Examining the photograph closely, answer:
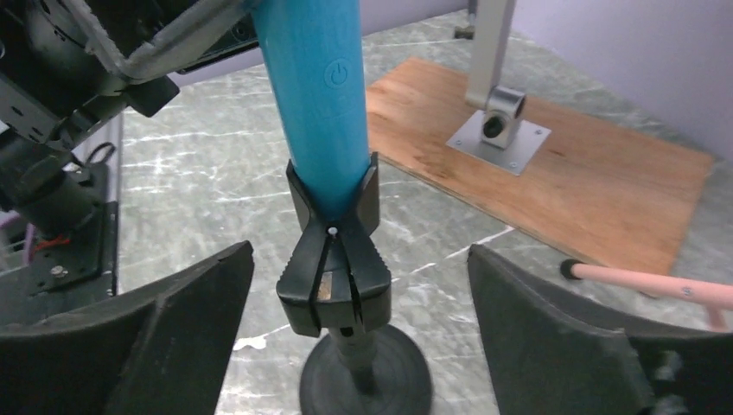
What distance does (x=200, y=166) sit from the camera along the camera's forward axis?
51.4cm

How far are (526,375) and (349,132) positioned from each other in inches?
3.89

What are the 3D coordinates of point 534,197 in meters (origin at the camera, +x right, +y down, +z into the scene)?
(0.182, -0.009, 0.422)

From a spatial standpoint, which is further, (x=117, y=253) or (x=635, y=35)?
(x=635, y=35)

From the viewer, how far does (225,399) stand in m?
0.32

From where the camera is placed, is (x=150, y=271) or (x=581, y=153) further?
(x=581, y=153)

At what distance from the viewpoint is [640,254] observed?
0.37 m

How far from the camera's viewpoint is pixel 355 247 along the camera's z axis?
148mm

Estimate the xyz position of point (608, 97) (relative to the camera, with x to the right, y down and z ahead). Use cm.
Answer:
(34.8, -16.0, 54.9)

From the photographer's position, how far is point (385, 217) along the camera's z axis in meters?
0.43

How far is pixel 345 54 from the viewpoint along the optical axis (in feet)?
0.41

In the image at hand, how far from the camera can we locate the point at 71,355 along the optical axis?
0.06m

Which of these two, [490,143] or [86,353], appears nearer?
[86,353]

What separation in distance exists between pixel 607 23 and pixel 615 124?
16.6 cm

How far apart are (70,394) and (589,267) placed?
0.35 meters

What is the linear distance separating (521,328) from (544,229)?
0.33 m

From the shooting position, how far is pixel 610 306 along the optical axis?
1.136 feet

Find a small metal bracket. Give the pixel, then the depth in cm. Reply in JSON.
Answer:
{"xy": [500, 130], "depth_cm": 43.9}
